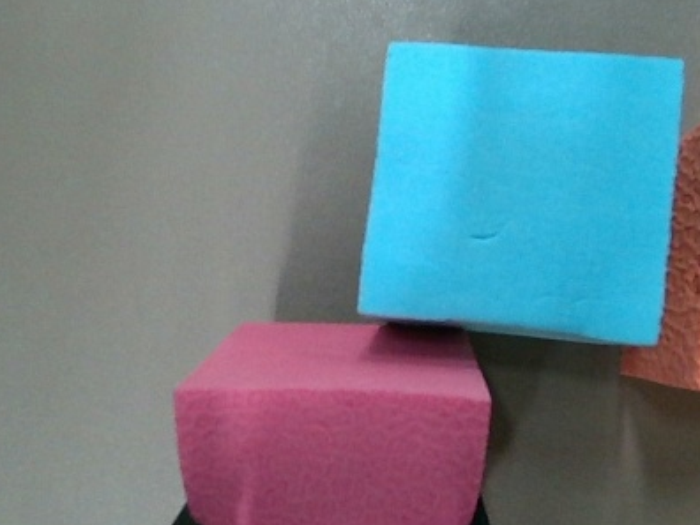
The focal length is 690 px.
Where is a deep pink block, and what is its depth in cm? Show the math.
Position in the image: (333, 439)
Edge pixels: (188, 495), (472, 510)
Span in the image = √((472 − 188)² + (510 − 495)²) = 284 px
True span ≈ 5.3 cm
Distance from the camera = focal length × true span / span in the image = 690 × 5.3 / 284 = 12.9 cm
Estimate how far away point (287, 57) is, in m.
0.209
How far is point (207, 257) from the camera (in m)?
0.207
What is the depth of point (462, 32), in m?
0.204
